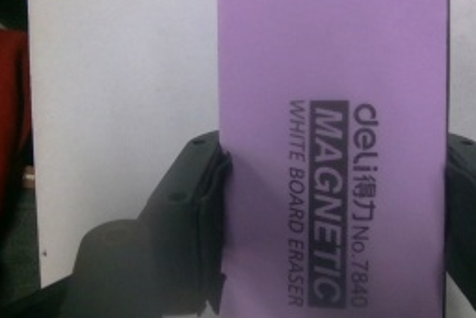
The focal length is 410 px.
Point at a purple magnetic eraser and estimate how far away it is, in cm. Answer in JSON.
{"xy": [333, 17], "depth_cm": 8.6}
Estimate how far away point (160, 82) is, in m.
0.155
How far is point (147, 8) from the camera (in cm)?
16.4
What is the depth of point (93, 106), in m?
0.158
